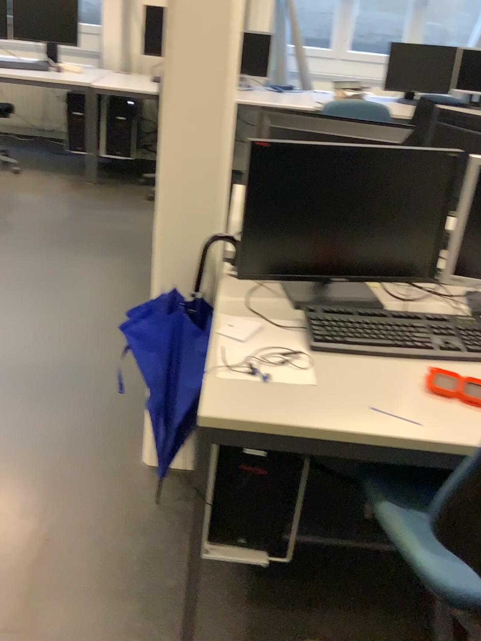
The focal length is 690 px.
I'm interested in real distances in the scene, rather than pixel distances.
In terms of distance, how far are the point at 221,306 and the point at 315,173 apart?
407mm

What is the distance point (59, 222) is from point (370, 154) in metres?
3.00

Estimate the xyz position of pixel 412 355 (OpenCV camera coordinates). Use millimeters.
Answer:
(394, 79, 1587)

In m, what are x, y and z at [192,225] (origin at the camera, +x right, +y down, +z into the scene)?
(-0.14, -0.27, 1.92)

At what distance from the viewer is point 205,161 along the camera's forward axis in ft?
6.05

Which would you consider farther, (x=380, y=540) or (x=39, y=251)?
(x=39, y=251)

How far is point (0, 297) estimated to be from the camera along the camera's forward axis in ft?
10.8

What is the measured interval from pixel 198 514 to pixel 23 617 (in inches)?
20.8

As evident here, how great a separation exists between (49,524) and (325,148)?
1.31 m

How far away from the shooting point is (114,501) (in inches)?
83.9

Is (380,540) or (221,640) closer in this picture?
(221,640)

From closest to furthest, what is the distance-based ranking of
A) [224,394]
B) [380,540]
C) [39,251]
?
1. [224,394]
2. [380,540]
3. [39,251]

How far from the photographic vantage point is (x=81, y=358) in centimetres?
287

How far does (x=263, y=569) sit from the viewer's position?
1.93 meters

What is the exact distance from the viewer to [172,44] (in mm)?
1739

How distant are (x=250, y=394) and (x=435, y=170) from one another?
2.69 feet

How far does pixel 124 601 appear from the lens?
1804 millimetres

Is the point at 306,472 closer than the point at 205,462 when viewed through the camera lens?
No

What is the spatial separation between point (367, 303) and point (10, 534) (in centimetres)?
118

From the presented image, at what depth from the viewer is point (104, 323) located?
318 cm

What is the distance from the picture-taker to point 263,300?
180 cm

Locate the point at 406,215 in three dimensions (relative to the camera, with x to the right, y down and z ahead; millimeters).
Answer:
(435, -274, 1804)

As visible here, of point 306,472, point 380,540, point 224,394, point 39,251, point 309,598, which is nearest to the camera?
point 224,394
